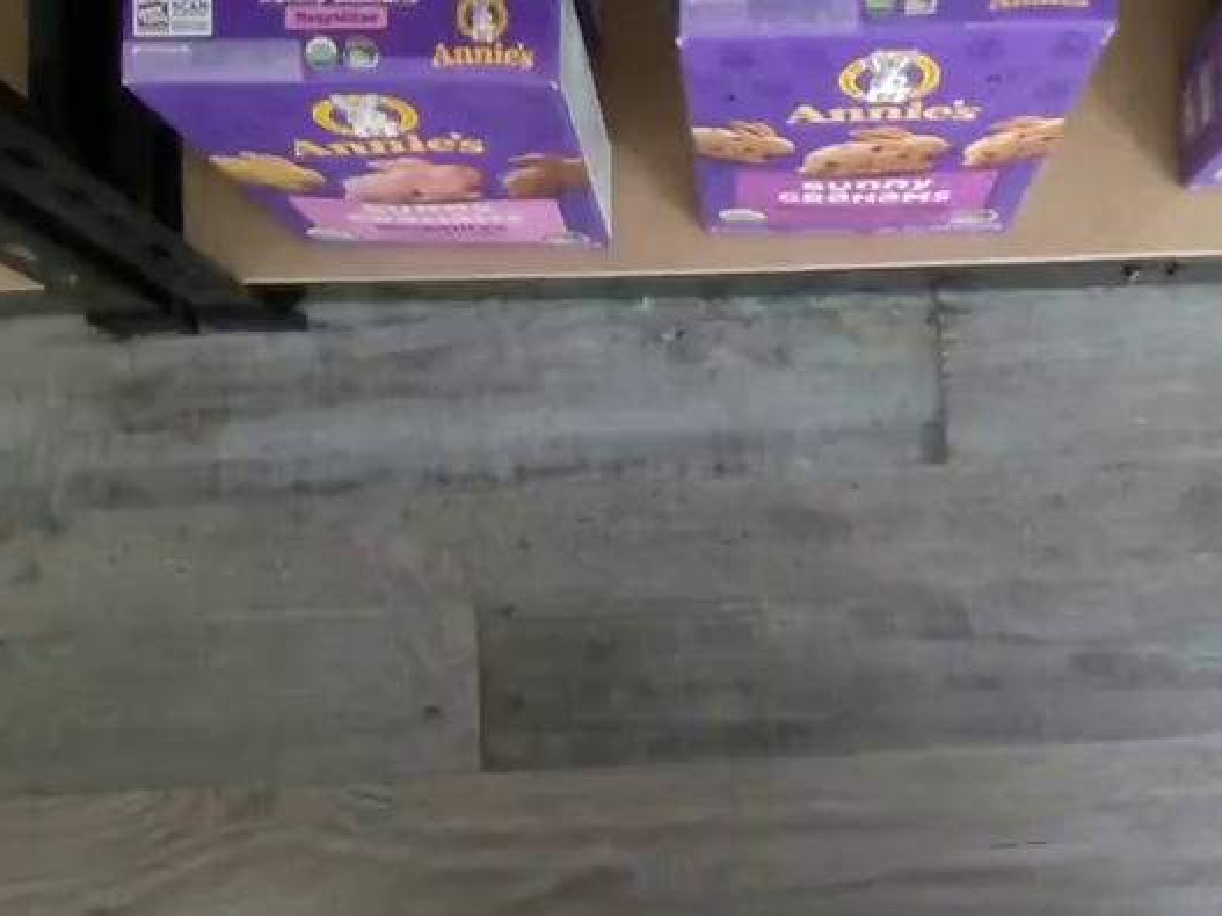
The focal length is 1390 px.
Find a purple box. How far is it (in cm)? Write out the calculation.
Pixel: (840, 114)
Opposite edges: (692, 117), (1065, 117)
Size in pixels = 1065 − 692 = 373 px
Physical size ≈ 13.5 cm
Depth = focal length × physical size ÷ size in pixels = 1390 × 13.5 ÷ 373 = 50.3 cm
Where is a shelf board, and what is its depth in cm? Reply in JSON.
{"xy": [1109, 198], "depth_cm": 64.2}
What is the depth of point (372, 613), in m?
0.699
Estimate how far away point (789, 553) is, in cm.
69.8
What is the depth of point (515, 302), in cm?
71.1
